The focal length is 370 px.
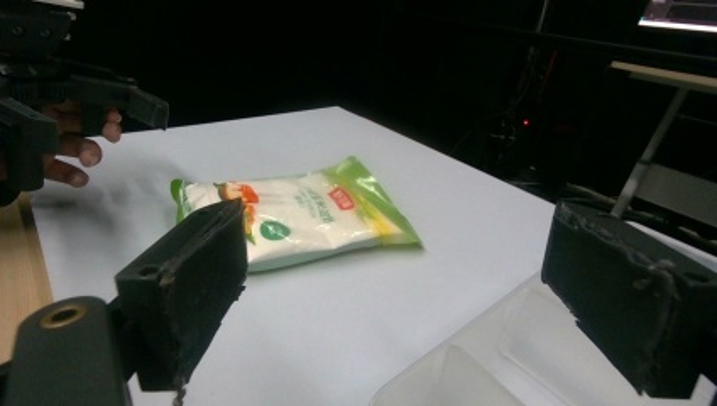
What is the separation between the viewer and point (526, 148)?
82.22 inches

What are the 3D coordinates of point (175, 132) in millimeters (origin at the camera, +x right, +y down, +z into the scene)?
(-272, -107, 547)

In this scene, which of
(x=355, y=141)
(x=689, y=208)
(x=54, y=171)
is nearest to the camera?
(x=54, y=171)

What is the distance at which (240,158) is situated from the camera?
0.497m

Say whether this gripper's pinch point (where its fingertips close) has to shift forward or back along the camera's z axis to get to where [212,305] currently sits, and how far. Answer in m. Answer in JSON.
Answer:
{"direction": "back", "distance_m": 0.034}

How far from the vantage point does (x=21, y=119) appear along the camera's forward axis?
0.713 ft

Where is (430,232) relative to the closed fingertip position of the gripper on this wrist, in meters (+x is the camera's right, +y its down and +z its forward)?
(0.068, 0.022, 0.273)

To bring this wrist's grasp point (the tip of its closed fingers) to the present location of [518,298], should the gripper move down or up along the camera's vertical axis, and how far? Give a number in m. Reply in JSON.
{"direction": "down", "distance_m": 0.052}

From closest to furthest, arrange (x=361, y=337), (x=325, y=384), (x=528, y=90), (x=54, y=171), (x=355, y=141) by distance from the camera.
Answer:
(x=325, y=384) → (x=361, y=337) → (x=54, y=171) → (x=355, y=141) → (x=528, y=90)

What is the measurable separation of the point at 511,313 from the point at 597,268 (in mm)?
181

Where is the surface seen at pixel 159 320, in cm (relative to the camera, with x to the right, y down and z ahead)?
(-3.5, 2.1, 6.4)

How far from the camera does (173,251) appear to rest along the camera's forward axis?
0.231 ft

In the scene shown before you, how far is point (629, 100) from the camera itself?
1.789m

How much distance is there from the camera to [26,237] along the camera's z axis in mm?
329

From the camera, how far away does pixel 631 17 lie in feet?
5.002

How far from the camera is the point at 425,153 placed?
581 millimetres

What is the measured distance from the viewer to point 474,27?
1.234 m

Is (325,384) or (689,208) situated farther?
(689,208)

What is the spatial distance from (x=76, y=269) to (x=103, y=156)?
22.6cm

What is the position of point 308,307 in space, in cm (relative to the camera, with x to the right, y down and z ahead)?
(-3.7, 7.9, 28.0)

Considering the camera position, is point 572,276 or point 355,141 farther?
point 355,141

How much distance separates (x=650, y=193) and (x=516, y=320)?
158.4 cm

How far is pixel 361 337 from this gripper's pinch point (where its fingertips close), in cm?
17.1

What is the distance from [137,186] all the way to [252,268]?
0.684 ft

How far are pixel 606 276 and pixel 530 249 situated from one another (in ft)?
1.091

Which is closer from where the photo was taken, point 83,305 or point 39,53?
point 83,305
